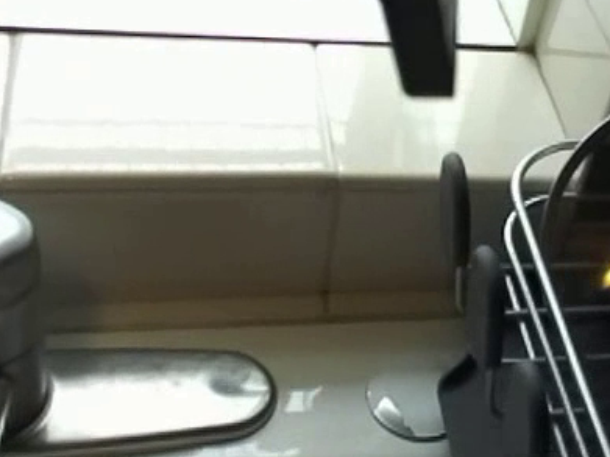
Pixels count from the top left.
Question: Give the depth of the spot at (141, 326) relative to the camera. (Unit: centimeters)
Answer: about 60.6 centimeters

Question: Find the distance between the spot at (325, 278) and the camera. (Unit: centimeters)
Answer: about 60.9 centimeters

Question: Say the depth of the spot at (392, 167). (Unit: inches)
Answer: about 22.7 inches

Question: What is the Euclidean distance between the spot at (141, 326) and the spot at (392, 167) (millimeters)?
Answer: about 149 millimeters

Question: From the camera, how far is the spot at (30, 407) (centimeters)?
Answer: about 53.0 centimeters

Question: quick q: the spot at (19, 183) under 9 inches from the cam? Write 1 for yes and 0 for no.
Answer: 0

